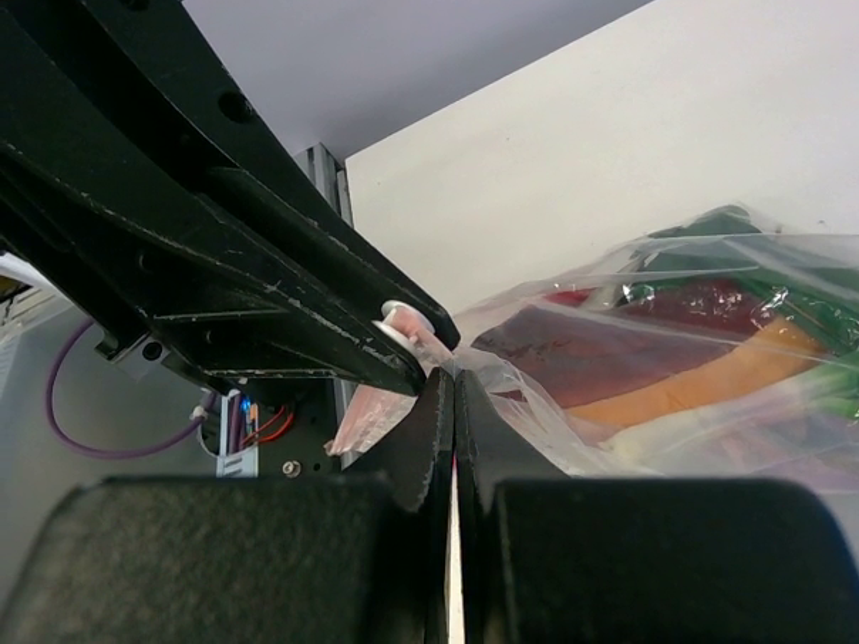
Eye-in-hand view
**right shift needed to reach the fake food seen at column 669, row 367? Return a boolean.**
true

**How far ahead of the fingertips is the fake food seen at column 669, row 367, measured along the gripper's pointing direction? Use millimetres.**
approx. 100 mm

